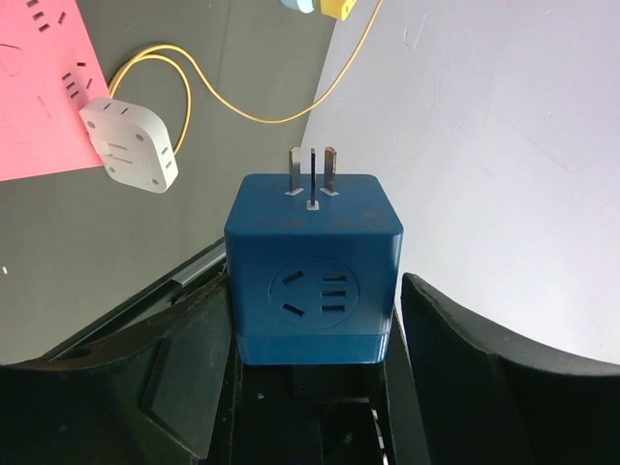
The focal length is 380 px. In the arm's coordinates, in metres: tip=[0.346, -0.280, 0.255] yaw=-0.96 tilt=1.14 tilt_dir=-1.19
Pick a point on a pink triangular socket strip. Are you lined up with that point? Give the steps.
Pink triangular socket strip: at (50, 72)
Going straight down, the gripper lands at: (317, 281)
Error right in the image: about 0.053 m, ignoring height (the point only appears left of the landing spot because of the viewpoint)
Error up in the image: about -0.005 m, ignoring height (the point only appears above the landing spot because of the viewpoint)
Image right, in the arm's axes = (cos(yaw), sin(yaw)) = (cos(-0.96), sin(-0.96)) = (0.574, -0.819)
Image up, in the arm's axes = (-sin(yaw), cos(yaw)) = (0.819, 0.574)
Move = error right * image right + error up * image up = 0.053 * (0.574, -0.819) + (-0.005) * (0.819, 0.574) = (0.026, -0.046) m
New position = tip + move = (0.346, -0.280) + (0.026, -0.046) = (0.372, -0.326) m
Length of the move = sqrt(0.026^2 + (-0.046)^2) = 0.053 m
Lined up (within 0.02 m)? 0.053 >= 0.02, so no
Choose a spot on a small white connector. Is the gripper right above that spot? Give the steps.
Small white connector: at (130, 138)
Going straight down, the gripper lands at: (317, 281)
Error right in the image: about 0.054 m, ignoring height (the point only appears left of the landing spot because of the viewpoint)
Error up in the image: about -0.045 m, ignoring height (the point only appears above the landing spot because of the viewpoint)
Image right, in the arm's axes = (cos(yaw), sin(yaw)) = (cos(-0.96), sin(-0.96)) = (0.574, -0.819)
Image up, in the arm's axes = (-sin(yaw), cos(yaw)) = (0.819, 0.574)
Move = error right * image right + error up * image up = 0.054 * (0.574, -0.819) + (-0.045) * (0.819, 0.574) = (-0.006, -0.070) m
New position = tip + move = (0.346, -0.280) + (-0.006, -0.070) = (0.340, -0.350) m
Length of the move = sqrt((-0.006)^2 + (-0.070)^2) = 0.070 m
Lined up (within 0.02 m)? 0.070 >= 0.02, so no
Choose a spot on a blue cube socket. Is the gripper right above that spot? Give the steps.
Blue cube socket: at (313, 273)
Going straight down, the gripper lands at: (317, 281)
Error right in the image: about -0.006 m
Error up in the image: about 0.023 m
Image right, in the arm's axes = (cos(yaw), sin(yaw)) = (cos(-0.96), sin(-0.96)) = (0.574, -0.819)
Image up, in the arm's axes = (-sin(yaw), cos(yaw)) = (0.819, 0.574)
Move = error right * image right + error up * image up = -0.006 * (0.574, -0.819) + 0.023 * (0.819, 0.574) = (0.015, 0.018) m
New position = tip + move = (0.346, -0.280) + (0.015, 0.018) = (0.361, -0.262) m
Length of the move = sqrt(0.015^2 + 0.018^2) = 0.023 m
Lined up (within 0.02 m)? 0.023 >= 0.02, so no
